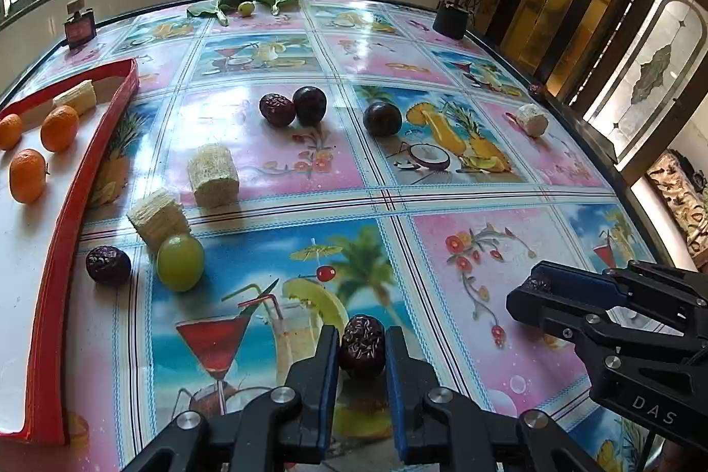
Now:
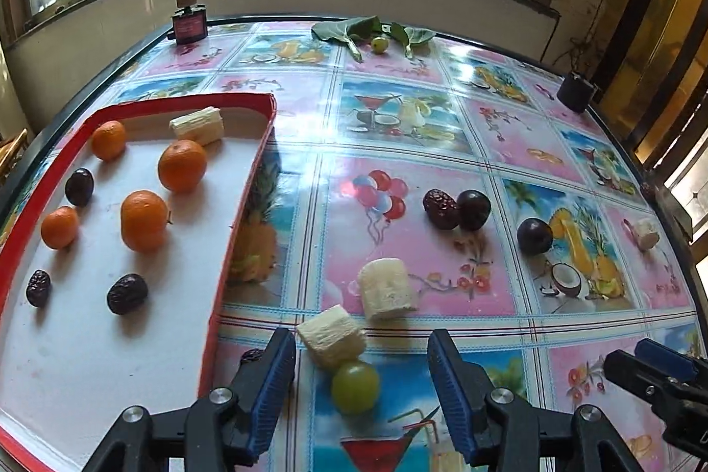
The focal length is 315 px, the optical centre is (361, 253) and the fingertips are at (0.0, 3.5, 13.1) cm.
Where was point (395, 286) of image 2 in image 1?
[212, 163]
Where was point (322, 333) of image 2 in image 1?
[142, 210]
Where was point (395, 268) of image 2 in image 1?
[214, 150]
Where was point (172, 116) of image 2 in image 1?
[55, 96]
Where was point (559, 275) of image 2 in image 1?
[419, 153]
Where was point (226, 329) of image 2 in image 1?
[84, 244]
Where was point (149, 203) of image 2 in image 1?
[27, 157]
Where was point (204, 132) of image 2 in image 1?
[79, 101]
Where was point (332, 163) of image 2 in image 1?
[183, 100]
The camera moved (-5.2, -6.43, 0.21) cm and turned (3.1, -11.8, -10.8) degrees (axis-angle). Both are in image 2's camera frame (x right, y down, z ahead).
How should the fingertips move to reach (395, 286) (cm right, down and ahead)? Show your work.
In image 1: (212, 163)
Lens distortion: too large to triangulate
Estimated depth ≈ 15.4 cm
Right of the camera = (x − centre x) × depth ÷ focal length = (395 − 361) × 15.4 ÷ 315 = 1.7 cm
Down from the camera = (y − centre y) × depth ÷ focal length = (286 − 253) × 15.4 ÷ 315 = 1.6 cm
From the fingertips = (right, down, depth) − fingertips = (1.7, 1.6, 15.4) − (0.0, 3.5, 13.1) = (1.7, -1.9, 2.3) cm
Would the fingertips close on that exact spot? no
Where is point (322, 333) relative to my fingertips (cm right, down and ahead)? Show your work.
In image 1: (142, 210)
Lens distortion: too large to triangulate
Estimated depth ≈ 13.5 cm
Right of the camera = (x − centre x) × depth ÷ focal length = (322 − 361) × 13.5 ÷ 315 = -1.7 cm
Down from the camera = (y − centre y) × depth ÷ focal length = (333 − 253) × 13.5 ÷ 315 = 3.4 cm
From the fingertips = (right, down, depth) − fingertips = (-1.7, 3.4, 13.5) − (0.0, 3.5, 13.1) = (-1.7, -0.1, 0.4) cm
Would the fingertips close on that exact spot? yes
